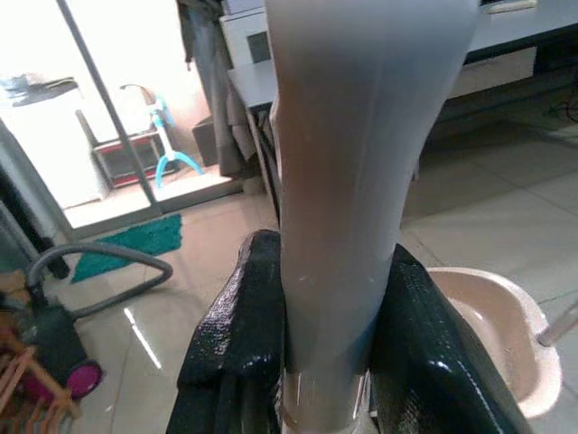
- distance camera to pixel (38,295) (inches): 39.5
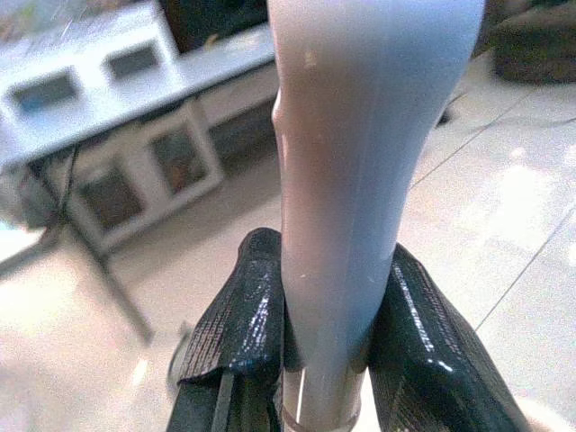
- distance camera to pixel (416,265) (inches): 2.8
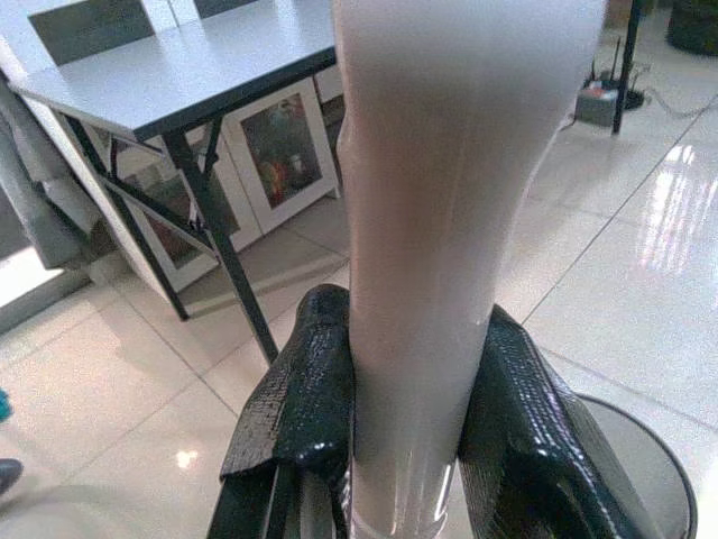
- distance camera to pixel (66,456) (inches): 37.5
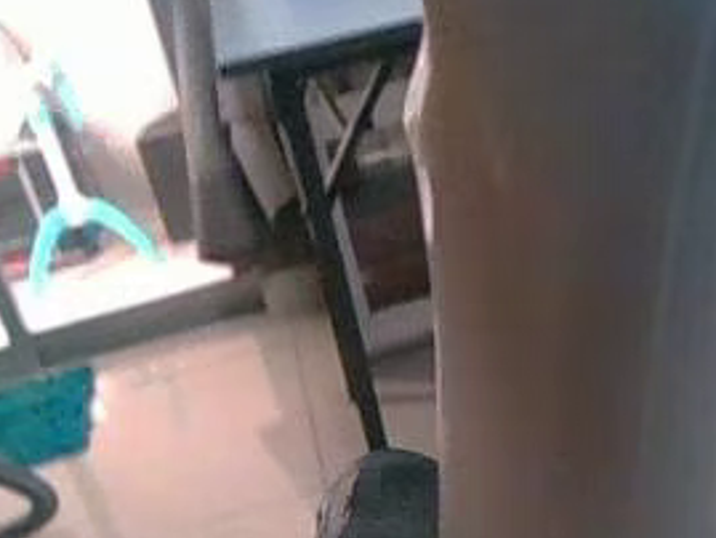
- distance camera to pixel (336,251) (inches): 40.6
